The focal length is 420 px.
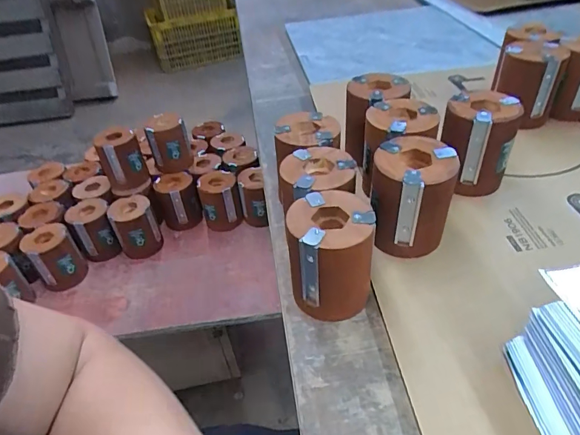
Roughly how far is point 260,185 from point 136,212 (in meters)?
0.253

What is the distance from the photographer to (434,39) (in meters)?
1.004

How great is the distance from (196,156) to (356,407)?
72.5 cm

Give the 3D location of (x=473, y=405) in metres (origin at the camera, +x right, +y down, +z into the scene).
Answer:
(0.144, 0.147, 0.329)

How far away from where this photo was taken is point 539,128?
0.627m

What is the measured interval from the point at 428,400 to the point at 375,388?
0.141 ft

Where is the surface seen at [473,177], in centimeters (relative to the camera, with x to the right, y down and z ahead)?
(21.9, -4.8, 50.0)

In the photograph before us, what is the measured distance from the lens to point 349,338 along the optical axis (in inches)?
15.40

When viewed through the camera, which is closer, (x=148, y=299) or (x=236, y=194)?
(x=148, y=299)

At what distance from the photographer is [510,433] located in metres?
0.310

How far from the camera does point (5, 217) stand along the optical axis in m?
0.818

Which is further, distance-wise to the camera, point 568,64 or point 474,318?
point 568,64

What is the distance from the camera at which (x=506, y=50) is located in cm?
62.1

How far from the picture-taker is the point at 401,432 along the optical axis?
0.325 meters

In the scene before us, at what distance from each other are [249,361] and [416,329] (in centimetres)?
76.2

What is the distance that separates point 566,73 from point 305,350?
536mm

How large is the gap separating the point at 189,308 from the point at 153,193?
0.845 feet

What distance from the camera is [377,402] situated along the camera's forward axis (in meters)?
0.344

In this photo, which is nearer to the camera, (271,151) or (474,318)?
(474,318)

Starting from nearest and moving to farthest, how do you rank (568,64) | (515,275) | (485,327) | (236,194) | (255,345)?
(485,327) → (515,275) → (568,64) → (236,194) → (255,345)

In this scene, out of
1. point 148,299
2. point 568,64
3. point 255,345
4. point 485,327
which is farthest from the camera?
point 255,345

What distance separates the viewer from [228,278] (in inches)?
30.37

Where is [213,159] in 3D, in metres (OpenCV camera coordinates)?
(-0.170, -0.130, 0.930)
